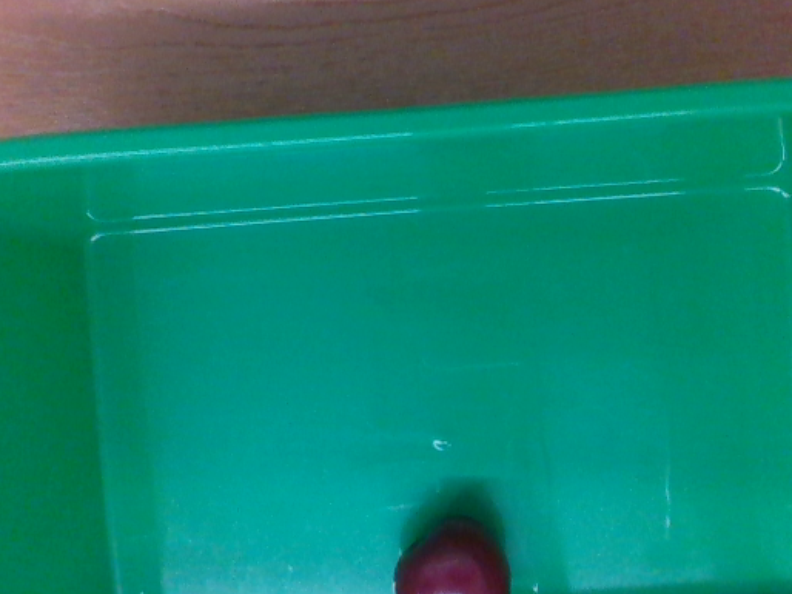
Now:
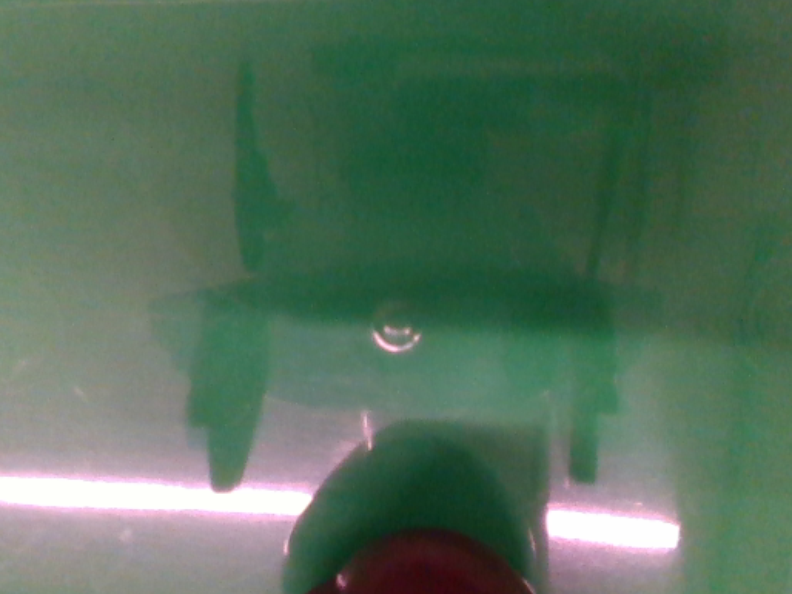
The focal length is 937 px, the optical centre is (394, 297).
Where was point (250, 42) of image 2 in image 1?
[390, 339]
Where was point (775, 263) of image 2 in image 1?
[584, 409]
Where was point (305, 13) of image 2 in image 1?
[409, 328]
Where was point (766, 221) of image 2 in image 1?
[578, 394]
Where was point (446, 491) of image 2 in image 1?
[469, 501]
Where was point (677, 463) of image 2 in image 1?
[556, 487]
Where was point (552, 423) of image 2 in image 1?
[507, 473]
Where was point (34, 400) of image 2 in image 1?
[312, 471]
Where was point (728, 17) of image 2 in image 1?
[556, 324]
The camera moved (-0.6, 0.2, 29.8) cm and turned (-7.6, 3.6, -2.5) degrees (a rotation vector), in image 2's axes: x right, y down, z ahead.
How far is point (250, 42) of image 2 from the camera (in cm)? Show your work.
In image 1: (390, 339)
Lens distortion: small
Without the rotation = (390, 339) rotated by (7.6, -3.6, 2.5) degrees = (332, 213)
Disparity in y = 213 − 42 = 171 px
Pixels from centre = 213 − 297 = -84 px
Depth = (focal length × move down − pixels from centre × move ahead) ÷ disparity = (937 × 0.2 − (-84) × 29.8) ÷ 171 = (187.4 − (-2503.2)) ÷ 171 = 2690.6 ÷ 171 = 15.7 cm
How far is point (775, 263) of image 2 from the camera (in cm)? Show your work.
In image 1: (584, 409)
Lens distortion: small
Without the rotation = (584, 409) rotated by (7.6, -3.6, 2.5) degrees = (520, 290)
Disparity in x = 520 − 775 = -255 px
Pixels from centre = 520 − 394 = 126 px
Depth = (focal length × move right − pixels from centre × move ahead) ÷ disparity = (937 × (-0.6) − 126 × 29.8) ÷ (-255) = (-562.2 − 3754.8) ÷ (-255) = -4317 ÷ (-255) = 16.9 cm
